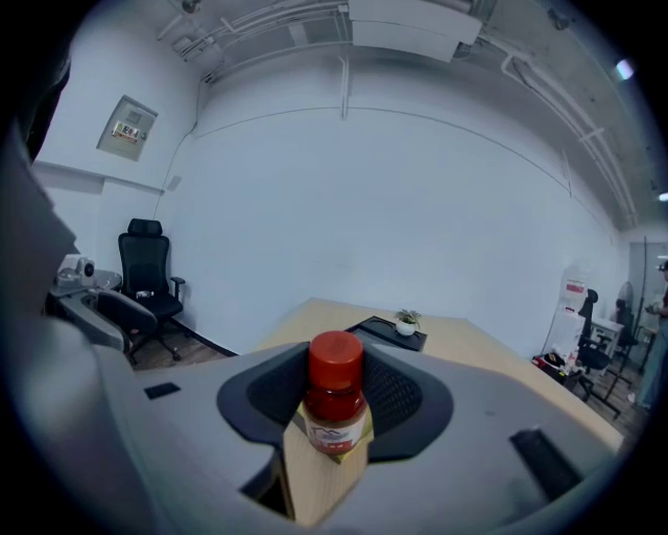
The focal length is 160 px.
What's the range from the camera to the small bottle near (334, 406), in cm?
Roughly 8.3 centimetres.

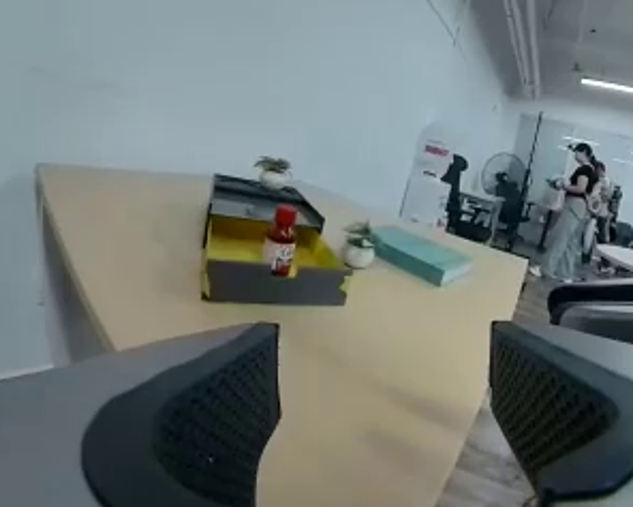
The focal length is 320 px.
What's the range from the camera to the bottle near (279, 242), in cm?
Roughly 48.6 centimetres.

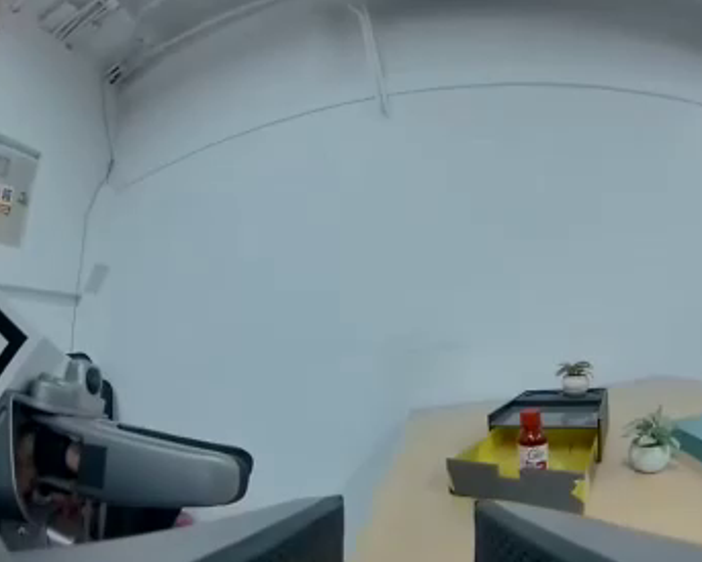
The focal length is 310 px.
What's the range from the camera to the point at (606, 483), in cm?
Roughly 27.6 centimetres.

